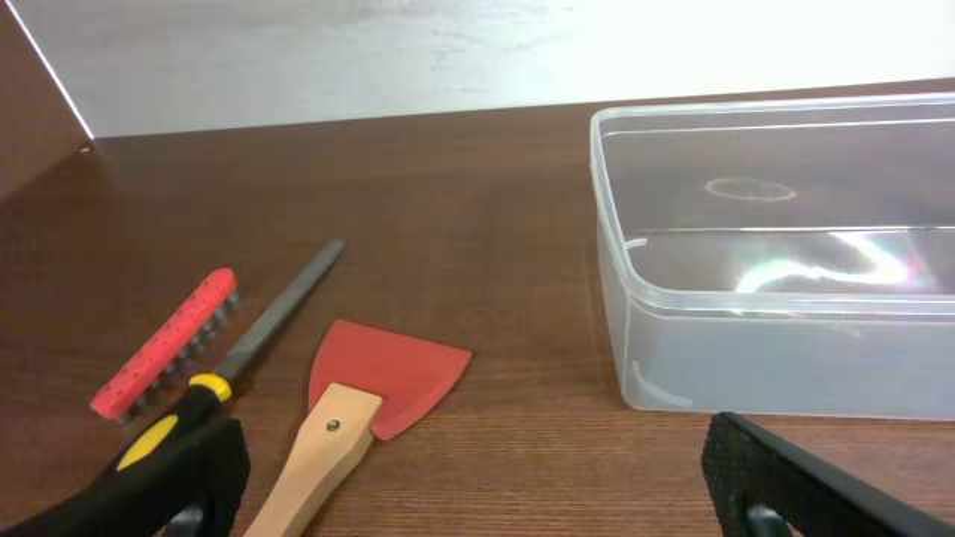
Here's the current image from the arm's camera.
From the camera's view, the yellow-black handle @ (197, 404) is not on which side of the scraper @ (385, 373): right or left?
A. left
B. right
B
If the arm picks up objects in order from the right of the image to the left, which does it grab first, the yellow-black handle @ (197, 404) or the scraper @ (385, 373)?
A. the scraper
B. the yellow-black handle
A
